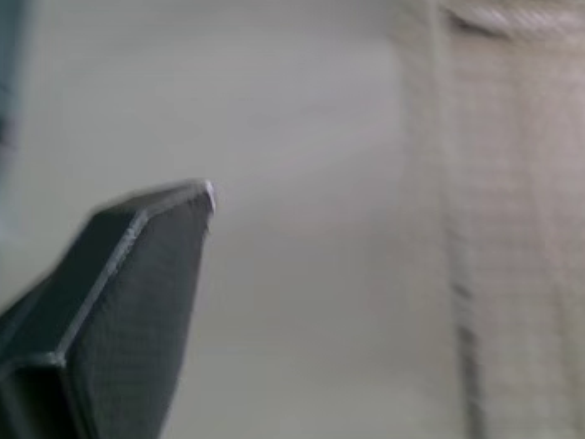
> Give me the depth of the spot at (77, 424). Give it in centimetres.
6.7 cm
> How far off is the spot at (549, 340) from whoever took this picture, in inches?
11.7 in
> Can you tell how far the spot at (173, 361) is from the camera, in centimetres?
9.2 cm
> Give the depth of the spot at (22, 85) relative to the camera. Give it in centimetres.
34.5 cm
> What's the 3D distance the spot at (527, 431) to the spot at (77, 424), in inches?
10.1 in
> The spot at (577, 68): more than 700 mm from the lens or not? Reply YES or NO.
NO
